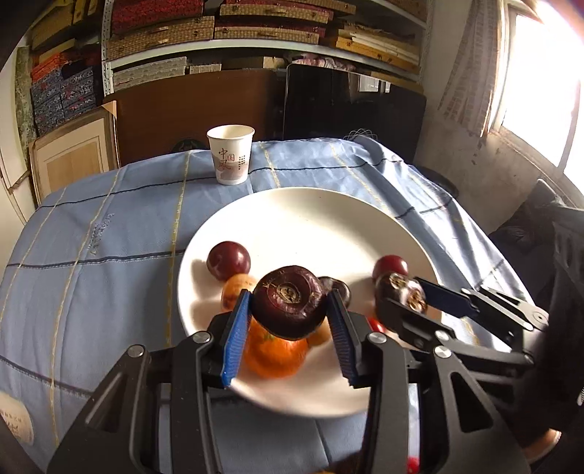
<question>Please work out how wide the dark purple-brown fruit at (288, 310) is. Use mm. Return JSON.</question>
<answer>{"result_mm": 41}</answer>
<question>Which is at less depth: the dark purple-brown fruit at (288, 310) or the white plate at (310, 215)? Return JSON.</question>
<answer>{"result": "dark purple-brown fruit"}</answer>
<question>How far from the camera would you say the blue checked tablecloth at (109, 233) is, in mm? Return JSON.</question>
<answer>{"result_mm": 242}</answer>
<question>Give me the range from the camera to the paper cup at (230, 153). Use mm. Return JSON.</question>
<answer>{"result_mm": 303}</answer>
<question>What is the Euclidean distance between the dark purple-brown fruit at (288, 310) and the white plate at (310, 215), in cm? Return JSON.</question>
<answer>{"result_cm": 19}</answer>
